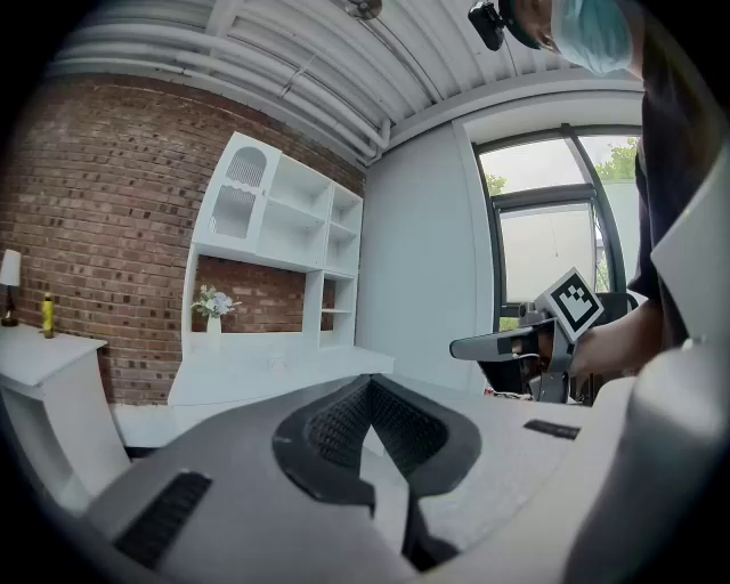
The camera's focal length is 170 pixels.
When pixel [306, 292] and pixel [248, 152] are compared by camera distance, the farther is pixel [306, 292].
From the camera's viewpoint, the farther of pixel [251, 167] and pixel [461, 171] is pixel [461, 171].
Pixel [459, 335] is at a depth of 101.4 centimetres.
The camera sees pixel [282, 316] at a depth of 116.8 centimetres.
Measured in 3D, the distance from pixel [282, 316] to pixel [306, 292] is 25.0 centimetres.
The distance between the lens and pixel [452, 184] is 113.5 centimetres.
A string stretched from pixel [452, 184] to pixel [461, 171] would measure 13.2 centimetres.
